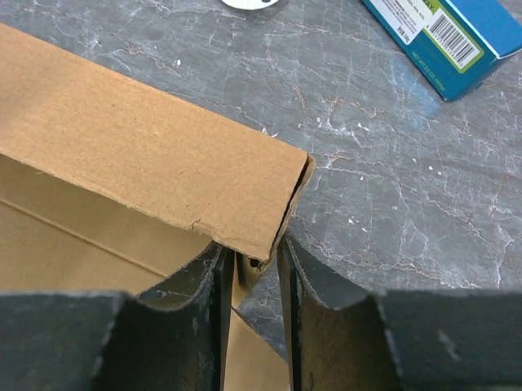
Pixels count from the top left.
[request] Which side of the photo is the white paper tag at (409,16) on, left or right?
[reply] Right
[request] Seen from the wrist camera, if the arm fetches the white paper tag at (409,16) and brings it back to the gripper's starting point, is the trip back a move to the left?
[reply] Yes
